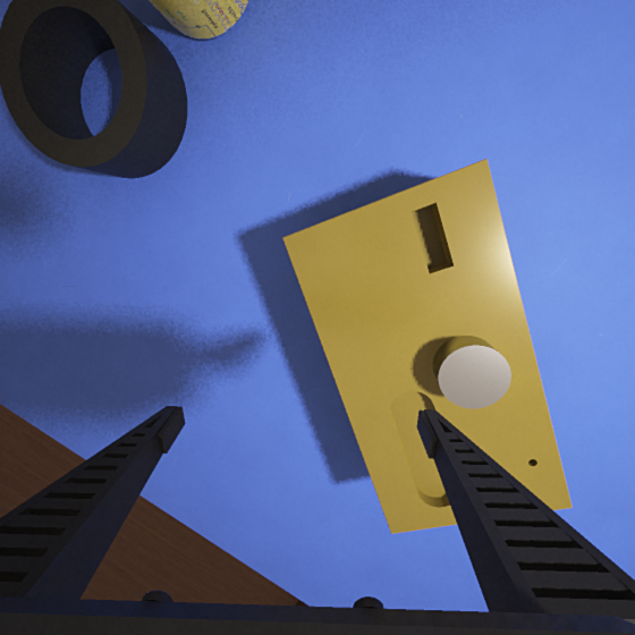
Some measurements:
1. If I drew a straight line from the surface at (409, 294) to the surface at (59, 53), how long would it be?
Approximately 11.9 inches
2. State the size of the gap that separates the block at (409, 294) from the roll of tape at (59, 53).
Approximately 4.9 inches
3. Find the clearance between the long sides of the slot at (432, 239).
Approximately 0.5 inches
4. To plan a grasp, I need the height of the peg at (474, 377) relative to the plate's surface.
Approximately 0.7 inches
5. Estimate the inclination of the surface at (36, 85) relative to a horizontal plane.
Approximately 90 degrees
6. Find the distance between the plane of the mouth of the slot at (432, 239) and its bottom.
Approximately 0.6 inches
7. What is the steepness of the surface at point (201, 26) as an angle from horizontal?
Approximately 90 degrees
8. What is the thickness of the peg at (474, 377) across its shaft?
Approximately 1.4 inches
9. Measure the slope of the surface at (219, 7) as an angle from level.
Approximately 90 degrees
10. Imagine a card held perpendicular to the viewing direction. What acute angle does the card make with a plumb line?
Approximately 73 degrees
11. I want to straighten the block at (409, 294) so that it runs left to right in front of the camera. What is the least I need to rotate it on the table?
Approximately 70 degrees
